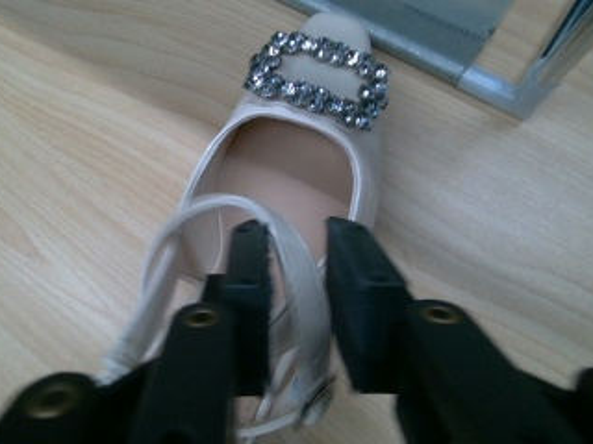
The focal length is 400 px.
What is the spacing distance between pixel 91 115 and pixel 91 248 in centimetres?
7.5

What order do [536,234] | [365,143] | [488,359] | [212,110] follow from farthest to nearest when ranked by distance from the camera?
[212,110]
[536,234]
[365,143]
[488,359]

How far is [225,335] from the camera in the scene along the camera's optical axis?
0.065 metres

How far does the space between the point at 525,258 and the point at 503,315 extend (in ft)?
0.090

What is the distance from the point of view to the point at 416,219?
192 millimetres

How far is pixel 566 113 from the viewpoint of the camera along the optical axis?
199 mm

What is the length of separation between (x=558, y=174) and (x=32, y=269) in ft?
0.853

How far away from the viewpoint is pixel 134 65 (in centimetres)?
21.8

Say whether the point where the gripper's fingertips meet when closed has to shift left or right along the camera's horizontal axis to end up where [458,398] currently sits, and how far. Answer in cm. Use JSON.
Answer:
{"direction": "right", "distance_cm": 2.2}

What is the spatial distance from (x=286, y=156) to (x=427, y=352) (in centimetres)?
14.8

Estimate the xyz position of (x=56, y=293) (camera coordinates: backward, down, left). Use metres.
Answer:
(-0.194, 0.036, 0.122)

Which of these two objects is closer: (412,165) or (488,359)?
(488,359)

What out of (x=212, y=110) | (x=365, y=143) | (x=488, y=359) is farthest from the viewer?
(x=212, y=110)

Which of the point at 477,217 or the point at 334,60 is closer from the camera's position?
the point at 334,60

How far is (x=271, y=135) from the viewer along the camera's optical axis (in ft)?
0.651

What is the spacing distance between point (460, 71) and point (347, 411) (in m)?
0.166

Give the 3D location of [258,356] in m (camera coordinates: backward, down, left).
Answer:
(-0.076, 0.026, 0.007)

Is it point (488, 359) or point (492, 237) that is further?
point (492, 237)

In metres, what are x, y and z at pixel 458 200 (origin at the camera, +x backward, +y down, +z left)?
(-0.192, -0.010, -0.074)

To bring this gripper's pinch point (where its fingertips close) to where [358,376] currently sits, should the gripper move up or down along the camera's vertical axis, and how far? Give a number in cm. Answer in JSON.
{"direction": "down", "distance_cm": 2.4}

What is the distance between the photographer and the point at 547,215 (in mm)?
189

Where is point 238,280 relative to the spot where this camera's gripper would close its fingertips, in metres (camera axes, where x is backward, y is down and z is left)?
(0.035, 0.005, 0.011)

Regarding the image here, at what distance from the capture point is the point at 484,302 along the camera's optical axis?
183 millimetres

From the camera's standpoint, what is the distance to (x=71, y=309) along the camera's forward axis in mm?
192

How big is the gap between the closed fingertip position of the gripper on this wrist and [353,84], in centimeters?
8.5

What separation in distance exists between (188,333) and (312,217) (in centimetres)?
13.4

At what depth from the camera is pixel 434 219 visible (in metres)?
0.191
